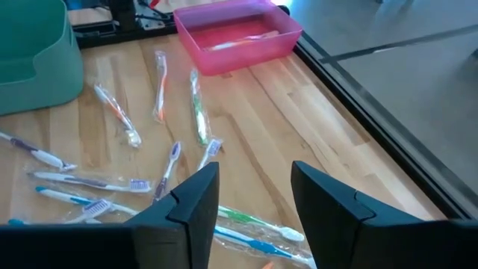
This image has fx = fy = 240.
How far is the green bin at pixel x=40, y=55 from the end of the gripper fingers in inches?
Distance from the fingertips to the green bin at pixel x=40, y=55: 16.2 inches.
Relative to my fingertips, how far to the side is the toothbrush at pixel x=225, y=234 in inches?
The left/right gap between the gripper fingers and the toothbrush at pixel x=225, y=234 measures 1.1 inches left.
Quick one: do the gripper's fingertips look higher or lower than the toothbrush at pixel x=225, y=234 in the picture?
In the picture, the gripper's fingertips appear higher than the toothbrush at pixel x=225, y=234.
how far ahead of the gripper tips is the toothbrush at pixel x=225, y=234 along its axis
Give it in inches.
Measured along the approach axis, the fingertips are short of the toothbrush at pixel x=225, y=234 by 6.3 inches.
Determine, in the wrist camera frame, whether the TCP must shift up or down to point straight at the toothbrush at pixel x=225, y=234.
From the wrist cam's viewpoint, getting the tool on the toothbrush at pixel x=225, y=234 means going down.
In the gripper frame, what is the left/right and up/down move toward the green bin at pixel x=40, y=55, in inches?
The sideways and vertical offset from the gripper's axis to the green bin at pixel x=40, y=55 is 11.9 inches left and 1.5 inches up.
